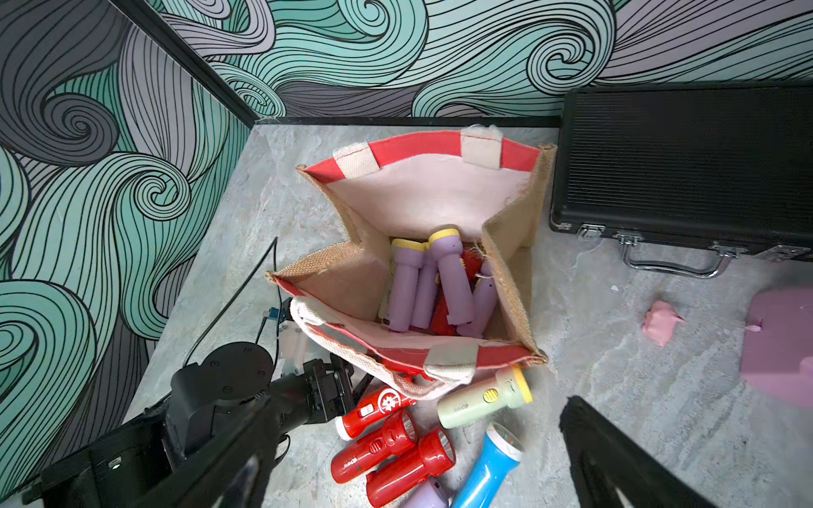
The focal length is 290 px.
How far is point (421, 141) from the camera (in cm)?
28.0
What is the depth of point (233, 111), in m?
0.70
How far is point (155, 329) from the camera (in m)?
0.61
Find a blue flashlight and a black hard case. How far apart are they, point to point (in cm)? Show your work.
Blue flashlight: pixel (501, 456), depth ~ 33.9 cm
Black hard case: pixel (684, 164), depth ~ 36.6 cm
Difference across the image ~ 41.1 cm
Depth difference = 36.6 - 33.9 = 2.7 cm
Total distance = sqrt(difference across the image**2 + depth difference**2) = sqrt(41.1**2 + 2.7**2) = 41.2 cm
